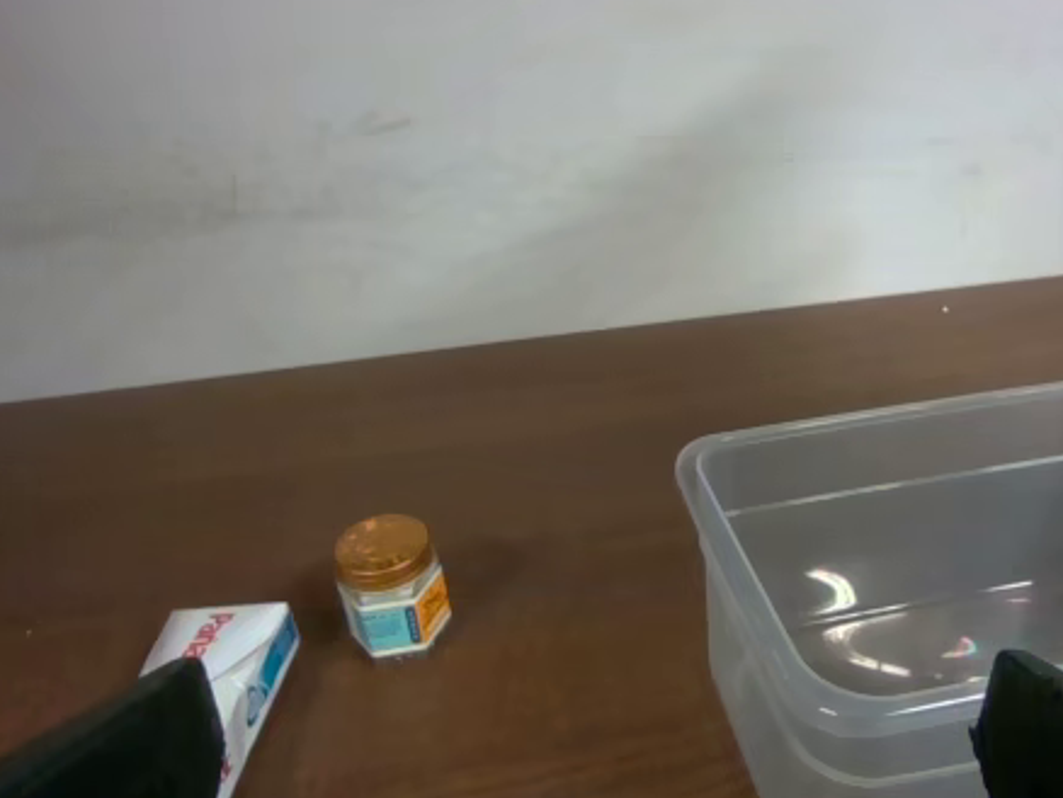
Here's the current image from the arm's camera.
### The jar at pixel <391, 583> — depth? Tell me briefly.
Along the camera's viewing axis, the jar at pixel <391, 583> is 0.318m out.

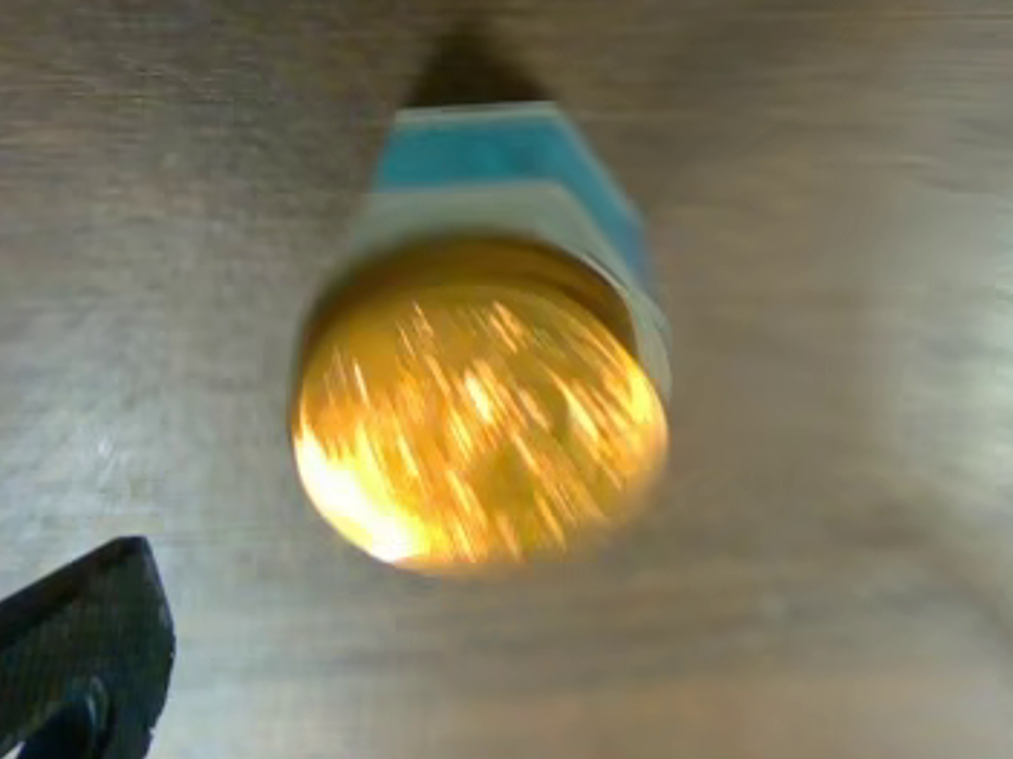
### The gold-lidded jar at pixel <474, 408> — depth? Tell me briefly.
Along the camera's viewing axis, the gold-lidded jar at pixel <474, 408> is 0.098m out.

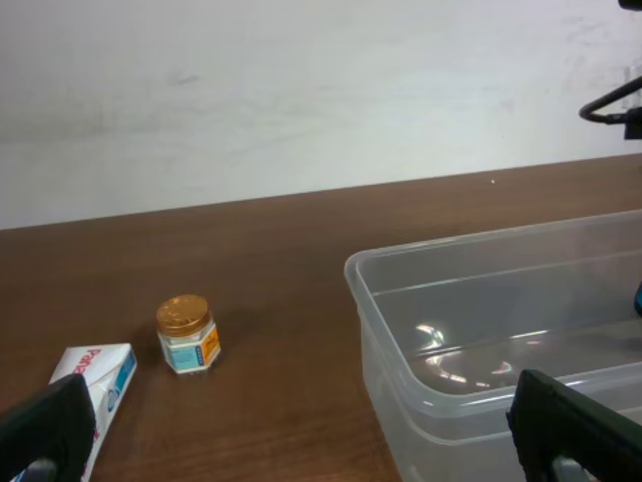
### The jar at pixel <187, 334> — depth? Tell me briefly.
Along the camera's viewing axis, the jar at pixel <187, 334> is 0.318m out.

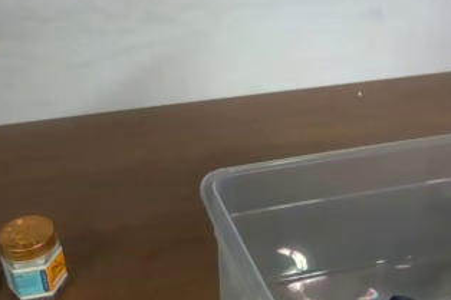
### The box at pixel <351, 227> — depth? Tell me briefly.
Along the camera's viewing axis, the box at pixel <351, 227> is 0.322m out.

